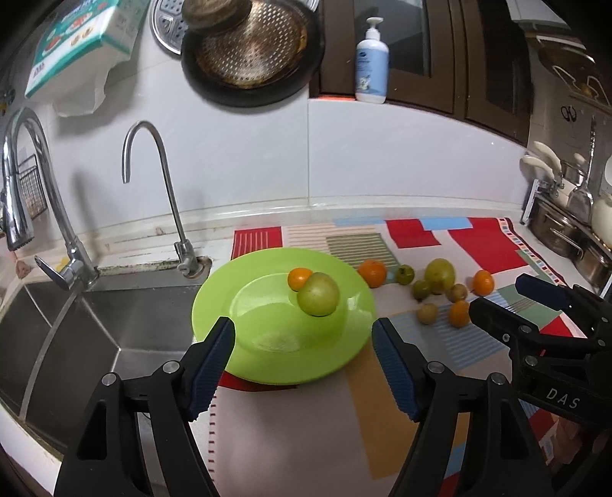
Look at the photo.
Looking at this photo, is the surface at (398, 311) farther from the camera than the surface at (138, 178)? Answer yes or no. no
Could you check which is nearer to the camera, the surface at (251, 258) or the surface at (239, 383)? the surface at (239, 383)
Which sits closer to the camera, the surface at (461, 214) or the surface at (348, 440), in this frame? the surface at (348, 440)
